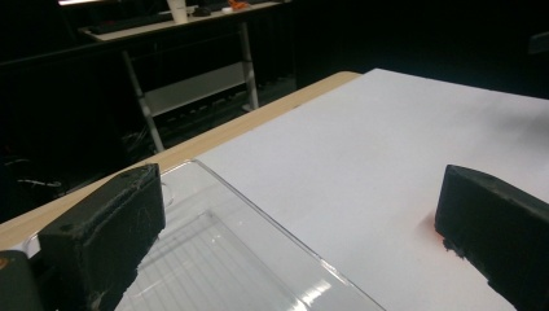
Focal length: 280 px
camera-nearest of the spot at pixel [231, 78] and the spot at pixel [273, 49]: spot at pixel [231, 78]
the spot at pixel [258, 182]-the spot at pixel [354, 101] closer to camera: spot at pixel [258, 182]
camera range to the spot at pixel [183, 136] (inches): 77.5
the spot at pixel [416, 210] distance to camera (inches): 12.5
the spot at pixel [284, 268] depth from viewpoint (inches): 10.8
the spot at pixel [273, 49]–the spot at pixel [231, 78] distance (inches): 23.6
